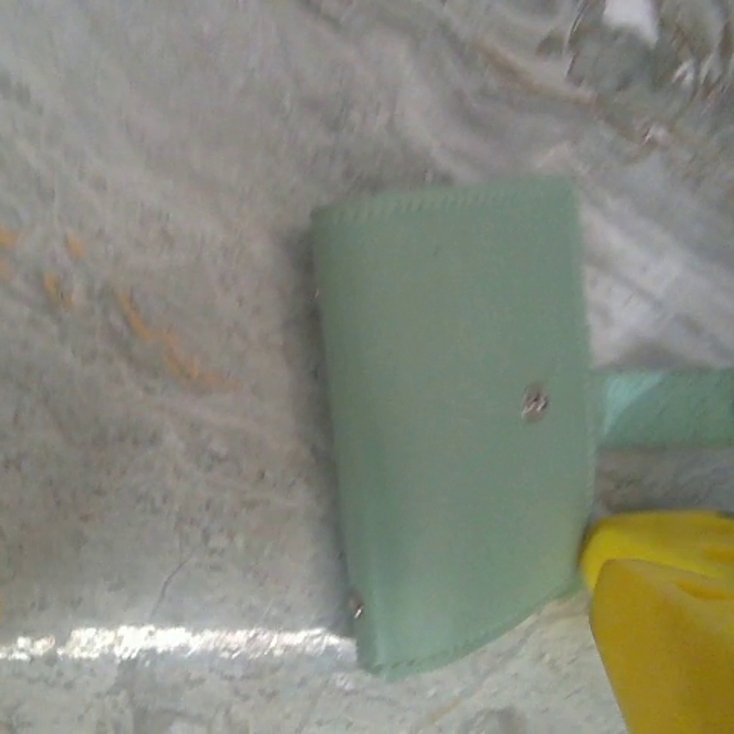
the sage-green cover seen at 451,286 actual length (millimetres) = 105
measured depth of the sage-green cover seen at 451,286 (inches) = 5.3
